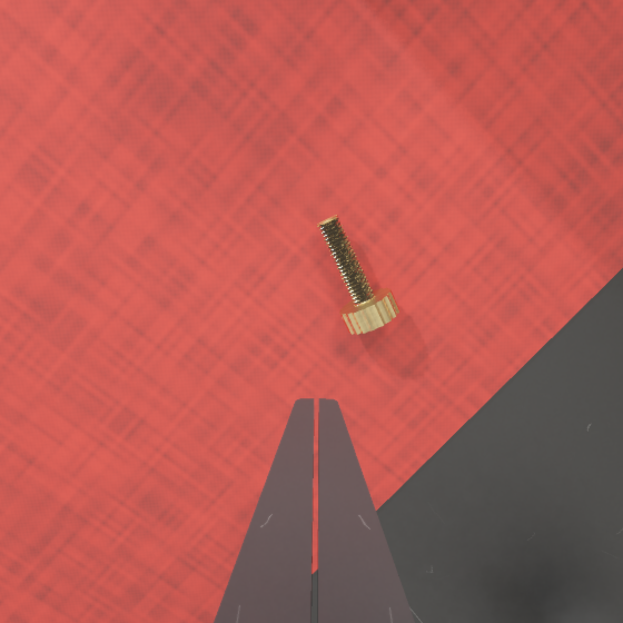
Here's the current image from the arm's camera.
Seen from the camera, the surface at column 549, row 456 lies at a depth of 19.2 cm.
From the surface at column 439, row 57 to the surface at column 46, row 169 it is 13.4 cm.
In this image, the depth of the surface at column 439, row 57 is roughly 15.5 cm.
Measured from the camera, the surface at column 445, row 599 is 20.5 cm away.
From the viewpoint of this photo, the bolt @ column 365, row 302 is 15.9 cm away.
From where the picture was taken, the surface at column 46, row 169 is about 15.6 cm away.
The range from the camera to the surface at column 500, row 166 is 16.4 cm.
